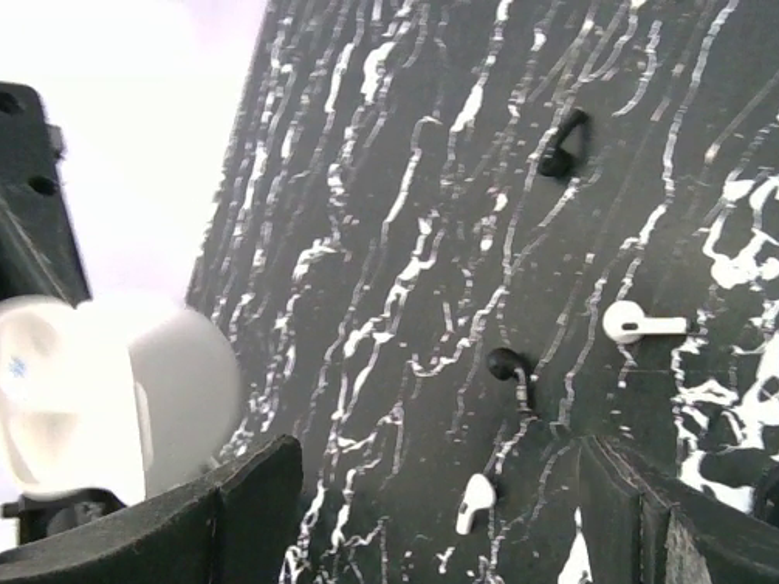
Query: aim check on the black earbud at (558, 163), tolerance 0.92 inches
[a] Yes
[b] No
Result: b
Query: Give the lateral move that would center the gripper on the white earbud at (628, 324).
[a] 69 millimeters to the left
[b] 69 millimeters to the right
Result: b
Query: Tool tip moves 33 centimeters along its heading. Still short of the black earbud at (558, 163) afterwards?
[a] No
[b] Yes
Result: a
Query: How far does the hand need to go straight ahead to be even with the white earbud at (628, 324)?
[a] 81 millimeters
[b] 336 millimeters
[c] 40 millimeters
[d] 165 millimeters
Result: a
